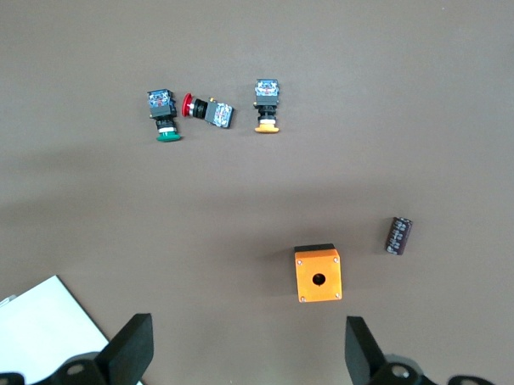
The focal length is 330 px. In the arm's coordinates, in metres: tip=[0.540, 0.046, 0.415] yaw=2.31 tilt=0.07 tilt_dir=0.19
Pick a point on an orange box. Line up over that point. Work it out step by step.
Orange box: pixel (316, 260)
Spot straight below the gripper: (274, 196)
Error right in the image ≈ 0.069 m
Error up in the image ≈ -0.098 m
Image right, in the arm's axes = (cos(yaw), sin(yaw)) = (cos(2.31), sin(2.31)) = (-0.674, 0.739)
Image up, in the arm's axes = (-sin(yaw), cos(yaw)) = (-0.739, -0.674)
Move = error right × image right + error up × image up = 0.069 × (-0.674, 0.739) + (-0.098) × (-0.739, -0.674) = (0.026, 0.117) m
Goal = tip + move = (0.540, 0.046) + (0.026, 0.117) = (0.566, 0.163) m
Length of the move = √(0.026² + 0.117²) = 0.120 m
Lined up already (within 0.02 m)? 0.120 ≥ 0.02, so no
